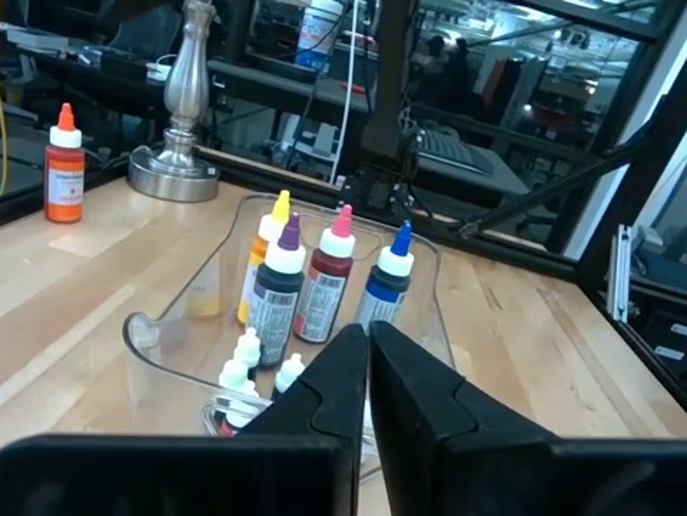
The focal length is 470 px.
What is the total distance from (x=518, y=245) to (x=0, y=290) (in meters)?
0.721

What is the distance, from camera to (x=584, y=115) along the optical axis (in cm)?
231.2

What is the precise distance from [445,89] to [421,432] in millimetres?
2558

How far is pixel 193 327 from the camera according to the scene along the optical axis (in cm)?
38.2

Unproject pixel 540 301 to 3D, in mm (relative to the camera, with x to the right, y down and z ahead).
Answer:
(272, 61, 651)

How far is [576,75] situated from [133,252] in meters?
2.408

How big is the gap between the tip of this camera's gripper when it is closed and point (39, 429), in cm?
24.4

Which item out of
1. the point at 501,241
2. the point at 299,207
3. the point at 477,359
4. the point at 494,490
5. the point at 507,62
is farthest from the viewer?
the point at 507,62

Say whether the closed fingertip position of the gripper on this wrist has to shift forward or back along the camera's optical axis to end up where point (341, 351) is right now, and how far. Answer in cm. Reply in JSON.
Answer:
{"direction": "back", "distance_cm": 2.3}

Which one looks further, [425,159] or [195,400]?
[425,159]

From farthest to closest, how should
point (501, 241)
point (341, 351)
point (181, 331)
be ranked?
point (501, 241) > point (181, 331) > point (341, 351)

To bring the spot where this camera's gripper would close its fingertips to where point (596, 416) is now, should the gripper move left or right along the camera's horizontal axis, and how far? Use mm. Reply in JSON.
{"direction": "right", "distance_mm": 224}

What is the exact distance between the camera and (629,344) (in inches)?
23.68

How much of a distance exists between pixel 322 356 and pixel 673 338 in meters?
0.722

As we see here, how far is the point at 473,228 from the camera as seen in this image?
2.464 feet

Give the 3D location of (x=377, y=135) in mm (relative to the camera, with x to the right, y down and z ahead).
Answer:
(49, -181, 689)

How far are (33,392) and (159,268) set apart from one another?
191 mm

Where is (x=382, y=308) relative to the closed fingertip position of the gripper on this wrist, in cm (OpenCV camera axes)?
(2.6, 2.2, 27.7)

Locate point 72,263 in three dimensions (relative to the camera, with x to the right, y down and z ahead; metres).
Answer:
(-0.251, 0.005, 0.417)

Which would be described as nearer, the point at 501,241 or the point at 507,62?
the point at 501,241

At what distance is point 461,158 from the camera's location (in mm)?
1171

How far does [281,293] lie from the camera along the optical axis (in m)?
0.334

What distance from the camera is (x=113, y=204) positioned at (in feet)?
1.829

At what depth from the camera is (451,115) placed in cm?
240.7

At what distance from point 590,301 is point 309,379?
0.738 metres

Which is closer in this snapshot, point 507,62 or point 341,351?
point 341,351

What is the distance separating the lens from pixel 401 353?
3.43 inches
